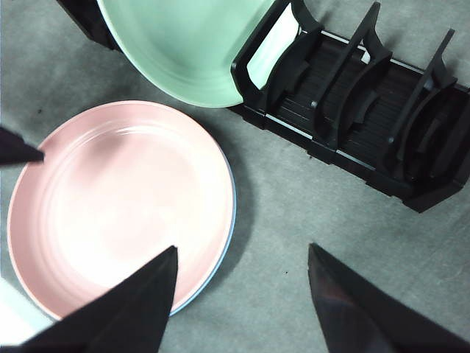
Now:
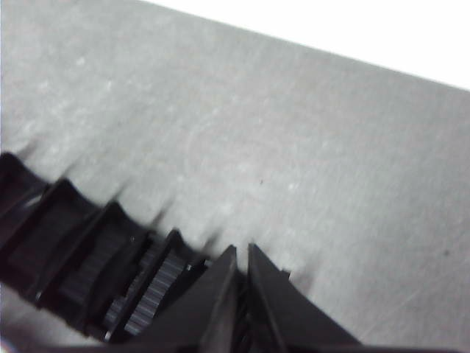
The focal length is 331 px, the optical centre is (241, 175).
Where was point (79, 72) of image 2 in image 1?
out of view
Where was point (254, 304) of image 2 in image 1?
on the gripper
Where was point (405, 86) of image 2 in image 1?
out of view
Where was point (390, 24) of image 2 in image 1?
out of view
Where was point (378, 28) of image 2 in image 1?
out of view
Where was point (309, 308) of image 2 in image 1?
on the gripper
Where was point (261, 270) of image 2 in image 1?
on the gripper
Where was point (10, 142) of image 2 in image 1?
out of view
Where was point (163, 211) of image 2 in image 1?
[330, 14]
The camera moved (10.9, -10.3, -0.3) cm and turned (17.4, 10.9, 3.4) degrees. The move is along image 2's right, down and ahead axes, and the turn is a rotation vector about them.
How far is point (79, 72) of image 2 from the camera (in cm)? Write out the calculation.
Match in image 1: out of view, so can't triangulate
Depth ≈ 54.0 cm
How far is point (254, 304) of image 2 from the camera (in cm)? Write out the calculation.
Match in image 1: it moves with the camera, so can't triangulate
Depth ≈ 10.1 cm
